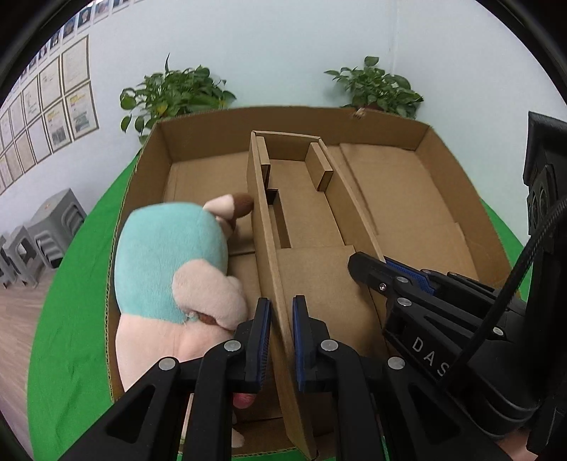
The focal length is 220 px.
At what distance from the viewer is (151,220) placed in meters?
0.15

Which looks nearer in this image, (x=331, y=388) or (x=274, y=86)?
(x=331, y=388)

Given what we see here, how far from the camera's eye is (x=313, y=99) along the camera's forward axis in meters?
1.10

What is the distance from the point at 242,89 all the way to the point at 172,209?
1.20 metres

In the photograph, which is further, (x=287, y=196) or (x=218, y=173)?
(x=218, y=173)

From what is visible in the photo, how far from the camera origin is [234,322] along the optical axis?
5.23 inches

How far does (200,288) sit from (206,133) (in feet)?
0.85

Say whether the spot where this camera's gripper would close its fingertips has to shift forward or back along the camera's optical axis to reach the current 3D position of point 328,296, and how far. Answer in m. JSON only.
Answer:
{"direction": "forward", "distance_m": 0.031}

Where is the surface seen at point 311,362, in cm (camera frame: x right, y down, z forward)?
(1.0, 4.4, 7.4)

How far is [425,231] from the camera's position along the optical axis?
277 mm

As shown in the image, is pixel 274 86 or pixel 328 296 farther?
pixel 274 86

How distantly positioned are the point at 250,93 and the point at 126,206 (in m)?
1.18

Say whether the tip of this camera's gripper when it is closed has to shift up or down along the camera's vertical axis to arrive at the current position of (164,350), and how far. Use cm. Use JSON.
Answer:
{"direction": "down", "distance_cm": 3.1}

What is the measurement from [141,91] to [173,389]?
1.17m

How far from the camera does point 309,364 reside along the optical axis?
0.07 meters

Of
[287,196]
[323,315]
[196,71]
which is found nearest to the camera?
[323,315]

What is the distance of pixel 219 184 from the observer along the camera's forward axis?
11.33 inches

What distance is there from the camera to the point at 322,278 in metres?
0.17

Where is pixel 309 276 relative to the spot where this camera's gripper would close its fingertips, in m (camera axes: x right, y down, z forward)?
(0.020, -0.010, 0.040)

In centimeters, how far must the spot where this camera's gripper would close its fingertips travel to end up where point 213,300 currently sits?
4.3

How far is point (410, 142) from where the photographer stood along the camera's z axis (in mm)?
372

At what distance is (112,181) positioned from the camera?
3.795 ft

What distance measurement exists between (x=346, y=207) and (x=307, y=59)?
1233mm

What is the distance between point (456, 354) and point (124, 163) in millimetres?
1644

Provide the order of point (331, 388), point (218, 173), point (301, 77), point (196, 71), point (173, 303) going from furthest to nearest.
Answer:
point (301, 77) > point (196, 71) > point (218, 173) > point (173, 303) > point (331, 388)

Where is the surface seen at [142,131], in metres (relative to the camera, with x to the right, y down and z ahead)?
(-0.670, -0.540, 0.775)

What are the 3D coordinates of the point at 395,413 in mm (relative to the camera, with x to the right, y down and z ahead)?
(36, 54, 48)
